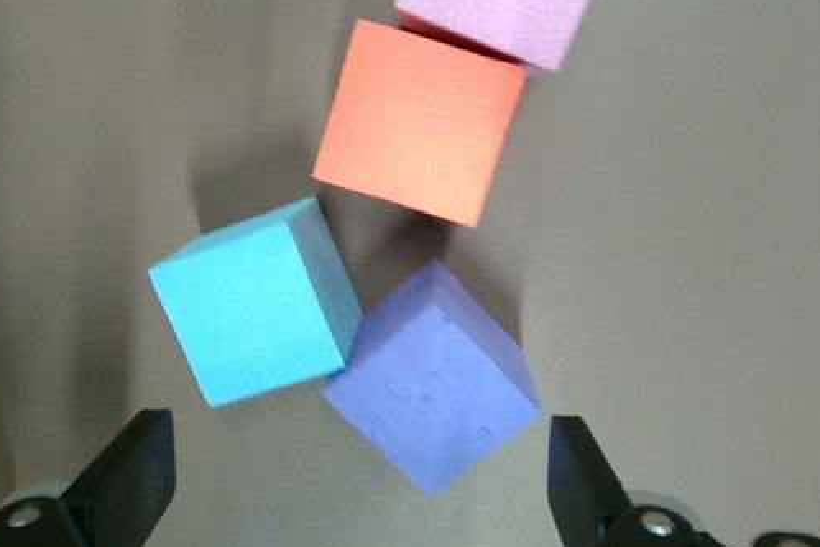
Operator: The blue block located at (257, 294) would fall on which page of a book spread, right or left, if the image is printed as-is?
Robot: left
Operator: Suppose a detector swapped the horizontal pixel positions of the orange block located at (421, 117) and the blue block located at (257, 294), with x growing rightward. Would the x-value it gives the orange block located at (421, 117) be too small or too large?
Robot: too small
